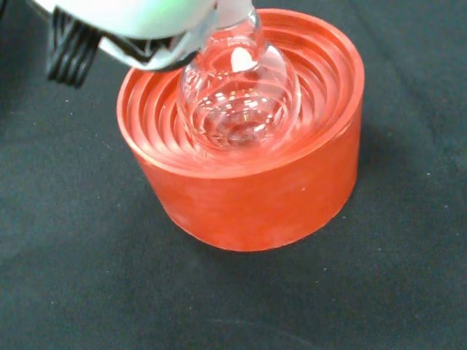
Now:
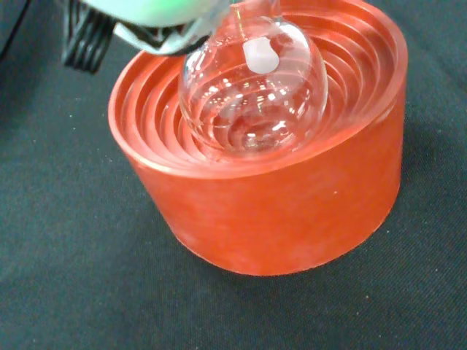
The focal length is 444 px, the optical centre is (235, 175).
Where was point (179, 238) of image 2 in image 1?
[173, 218]
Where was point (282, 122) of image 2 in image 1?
[262, 125]
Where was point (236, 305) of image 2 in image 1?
[221, 274]
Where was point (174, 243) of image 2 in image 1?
[169, 223]
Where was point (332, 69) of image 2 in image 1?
[304, 80]
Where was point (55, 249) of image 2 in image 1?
[63, 225]
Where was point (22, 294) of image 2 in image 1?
[38, 263]
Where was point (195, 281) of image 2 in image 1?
[187, 255]
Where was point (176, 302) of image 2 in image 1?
[171, 271]
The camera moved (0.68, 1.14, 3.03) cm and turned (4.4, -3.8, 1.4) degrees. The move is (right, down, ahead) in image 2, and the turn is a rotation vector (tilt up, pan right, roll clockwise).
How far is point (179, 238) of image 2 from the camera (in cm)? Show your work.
Match in image 1: (173, 218)
Lens distortion: small
Corrected for the turn = (173, 218) rotated by (-4.4, 3.8, -1.4) degrees = (204, 253)
Shift in x = 204 − 179 = 25 px
Pixels from centre = 204 − 235 = -31 px
Depth = (focal length × move right − pixels from centre × move ahead) / shift = (444 × 0.68 − (-31) × 3.03) / 25 = (301.92 − (-93.93)) / 25 = 395.85 / 25 = 15.8 cm
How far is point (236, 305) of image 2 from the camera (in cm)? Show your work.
Match in image 1: (221, 274)
Lens distortion: small
Corrected for the turn = (221, 274) rotated by (-4.4, 3.8, -1.4) degrees = (253, 310)
Shift in x = 253 − 236 = 17 px
Pixels from centre = 253 − 235 = 18 px
Depth = (focal length × move right − pixels from centre × move ahead) / shift = (444 × 0.68 − 18 × 3.03) / 17 = (301.92 − 54.54) / 17 = 247.38 / 17 = 14.6 cm
